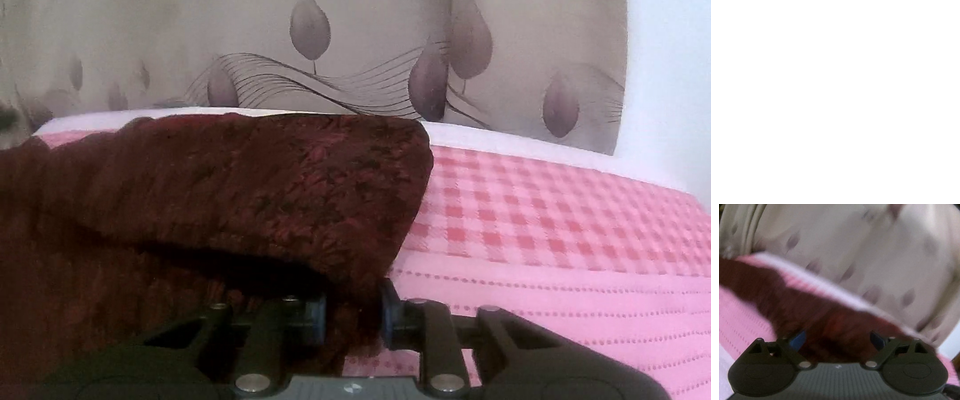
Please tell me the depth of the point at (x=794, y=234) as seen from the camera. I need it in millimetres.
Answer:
369 mm.
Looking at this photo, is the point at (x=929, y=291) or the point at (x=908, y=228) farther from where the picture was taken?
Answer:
The point at (x=929, y=291).
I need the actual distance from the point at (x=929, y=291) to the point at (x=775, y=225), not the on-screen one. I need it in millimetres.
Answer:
702 mm.
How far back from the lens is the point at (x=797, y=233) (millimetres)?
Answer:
366 mm.
